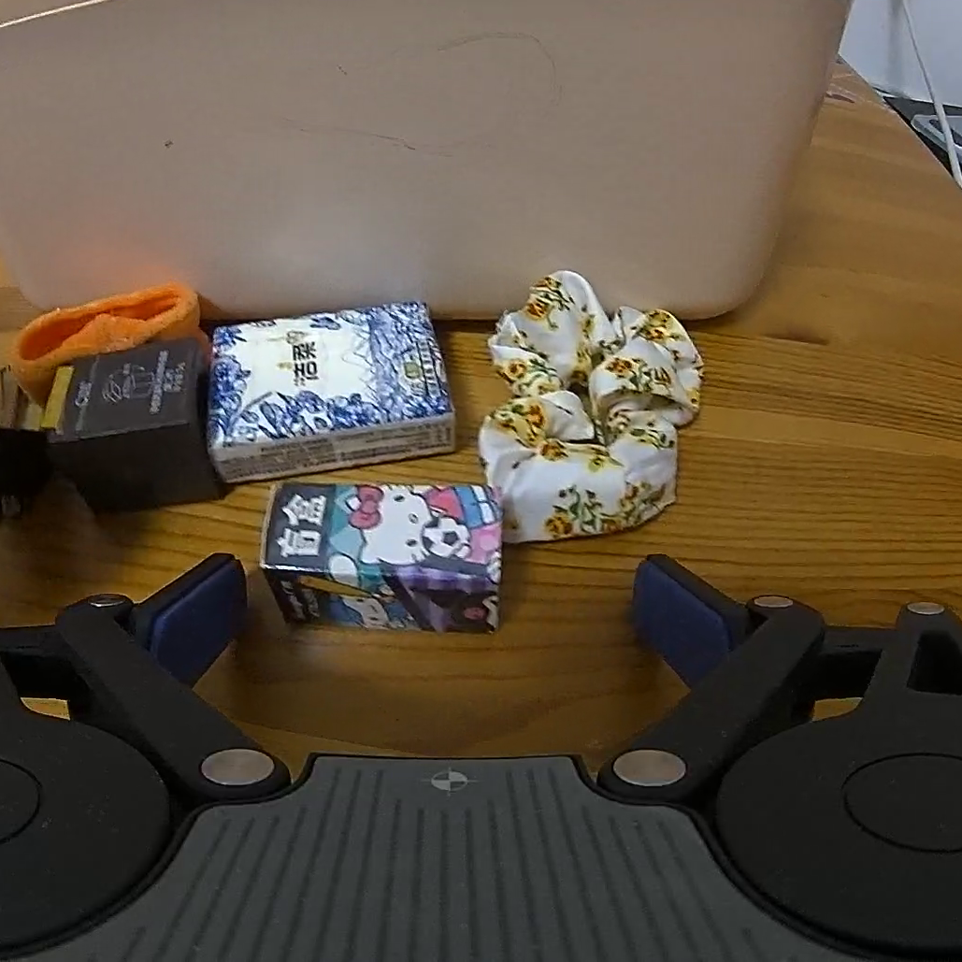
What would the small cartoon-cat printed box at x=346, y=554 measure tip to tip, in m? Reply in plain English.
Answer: Measured end to end, the small cartoon-cat printed box at x=346, y=554 is approximately 0.050 m.
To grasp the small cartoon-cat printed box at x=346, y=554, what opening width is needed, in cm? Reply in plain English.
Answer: The span of the small cartoon-cat printed box at x=346, y=554 from edge to edge is 3.2 cm.
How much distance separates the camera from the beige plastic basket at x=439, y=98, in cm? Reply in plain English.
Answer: The beige plastic basket at x=439, y=98 lies at roughly 15.5 cm from the camera.
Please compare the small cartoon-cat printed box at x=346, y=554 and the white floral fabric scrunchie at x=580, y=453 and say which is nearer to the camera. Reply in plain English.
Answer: For the small cartoon-cat printed box at x=346, y=554 versus the white floral fabric scrunchie at x=580, y=453, closer to the camera is the small cartoon-cat printed box.
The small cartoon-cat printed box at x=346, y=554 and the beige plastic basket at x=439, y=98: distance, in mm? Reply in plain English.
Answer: The actual distance between the small cartoon-cat printed box at x=346, y=554 and the beige plastic basket at x=439, y=98 is close to 106 mm.
